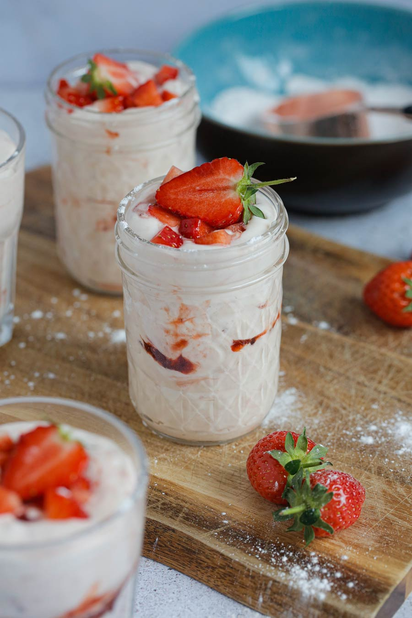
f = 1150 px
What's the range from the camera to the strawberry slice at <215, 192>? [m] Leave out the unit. 0.474
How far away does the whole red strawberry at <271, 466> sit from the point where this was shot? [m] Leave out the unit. 0.477
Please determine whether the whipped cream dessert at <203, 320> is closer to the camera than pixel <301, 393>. Yes.
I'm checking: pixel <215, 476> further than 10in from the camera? Yes.
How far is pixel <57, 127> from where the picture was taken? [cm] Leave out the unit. 58.1
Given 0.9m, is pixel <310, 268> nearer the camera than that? Yes.
